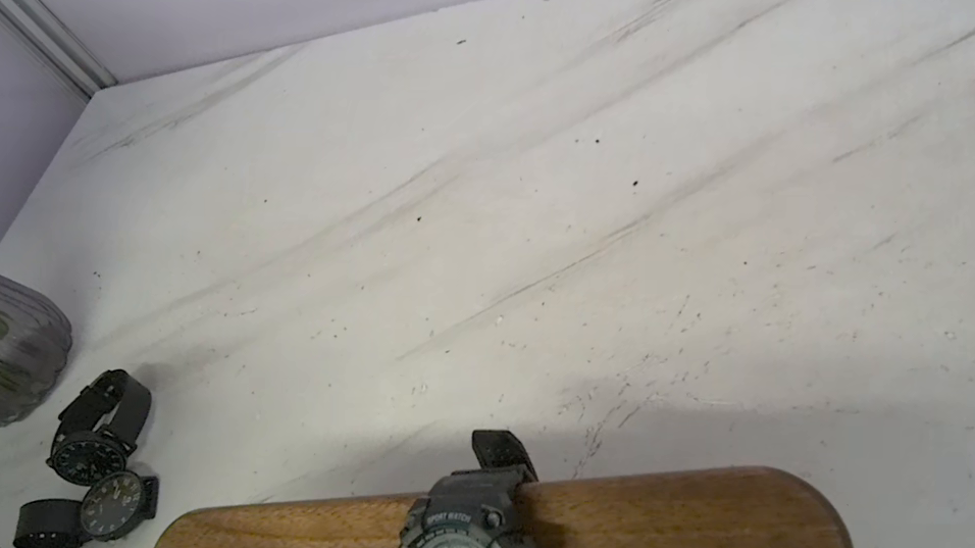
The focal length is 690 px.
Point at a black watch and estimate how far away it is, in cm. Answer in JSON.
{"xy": [57, 525], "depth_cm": 40.7}
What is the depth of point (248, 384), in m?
0.43
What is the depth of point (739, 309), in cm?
32.5
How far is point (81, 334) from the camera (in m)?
0.54
